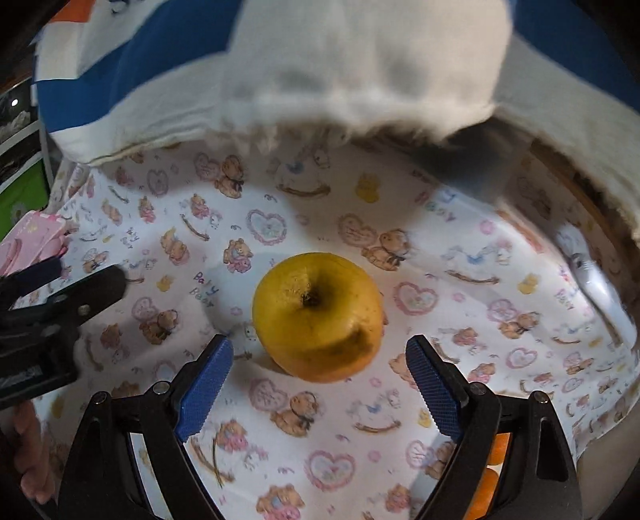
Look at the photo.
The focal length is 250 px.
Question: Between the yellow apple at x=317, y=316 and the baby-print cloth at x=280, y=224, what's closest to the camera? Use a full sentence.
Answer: Measured from the camera, the closer of the yellow apple at x=317, y=316 and the baby-print cloth at x=280, y=224 is the yellow apple.

